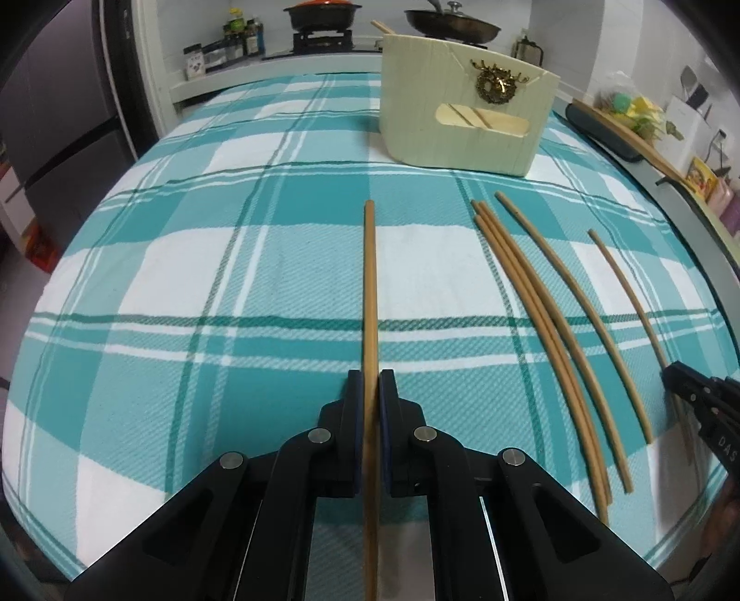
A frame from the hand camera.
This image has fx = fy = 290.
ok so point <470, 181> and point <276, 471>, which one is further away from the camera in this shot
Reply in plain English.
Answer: It would be point <470, 181>.
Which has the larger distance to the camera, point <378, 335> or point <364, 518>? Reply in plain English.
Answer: Looks like point <378, 335>.
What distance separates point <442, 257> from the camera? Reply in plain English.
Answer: I'd estimate 172 mm.
